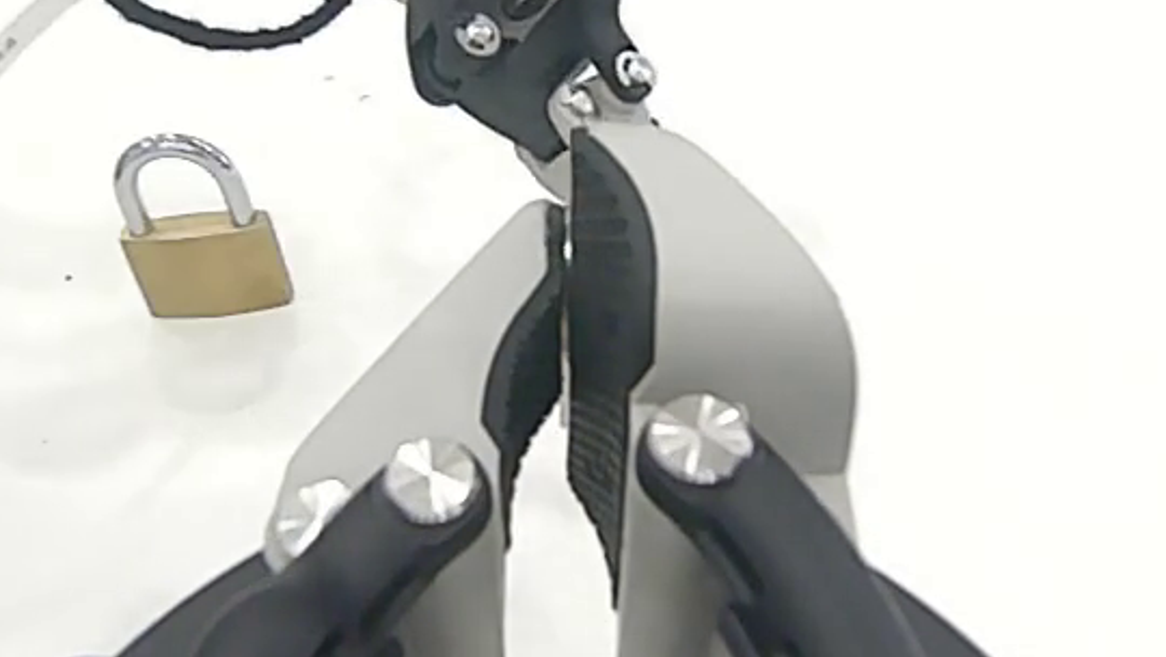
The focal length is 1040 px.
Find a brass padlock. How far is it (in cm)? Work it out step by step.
Location: (199, 266)
Opposite edges: (126, 251), (255, 208)
Span in the image = √((255 - 126)² + (251 - 208)²) = 136 px
Real span ≈ 4.2 cm
Distance from the camera = focal length · real span / span in the image = 1040 · 4.2 / 136 = 32.1 cm
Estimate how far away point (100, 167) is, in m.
0.40
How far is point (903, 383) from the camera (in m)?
0.27
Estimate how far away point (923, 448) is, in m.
0.26
